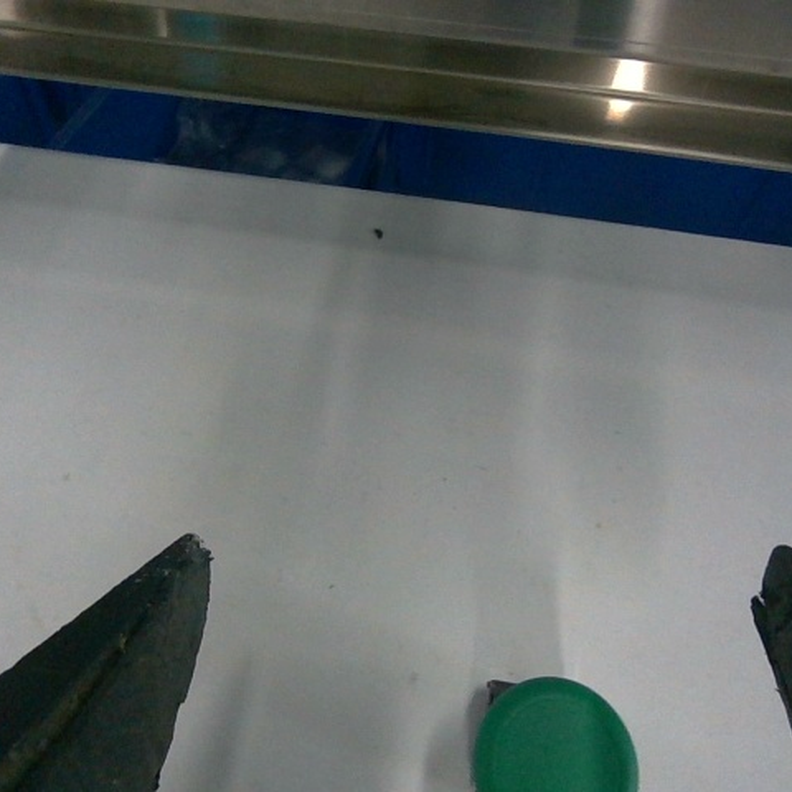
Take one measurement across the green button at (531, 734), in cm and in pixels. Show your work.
Physical size ≈ 3.6 cm
Edge pixels: (477, 734), (629, 734)
Size in pixels = 629 − 477 = 152 px
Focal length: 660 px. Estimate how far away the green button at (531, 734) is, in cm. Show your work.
Depth = focal length × physical size / size in pixels = 660 × 3.6 / 152 = 15.6 cm
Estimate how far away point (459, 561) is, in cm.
24.7
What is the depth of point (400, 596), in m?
0.241
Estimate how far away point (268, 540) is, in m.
0.251
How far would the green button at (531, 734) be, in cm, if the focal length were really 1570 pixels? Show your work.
Depth = focal length × physical size / size in pixels = 1570 × 3.6 / 152 = 37.2 cm
